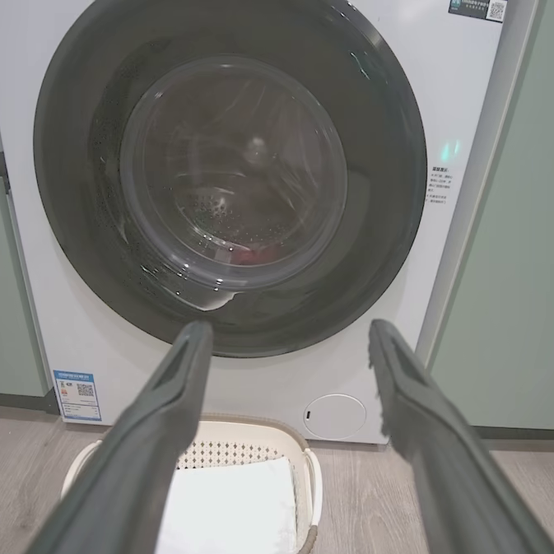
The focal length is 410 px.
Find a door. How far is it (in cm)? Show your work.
Location: (388, 190)
Edges: (38, 179), (425, 179)
Size in pixels = 425 - 38 = 387 px
Physical size ≈ 48.9 cm
Depth = focal length · physical size / size in pixels = 410 · 48.9 / 387 = 51.8 cm
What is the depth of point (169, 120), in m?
0.525
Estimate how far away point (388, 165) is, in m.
0.505
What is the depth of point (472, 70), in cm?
48.1
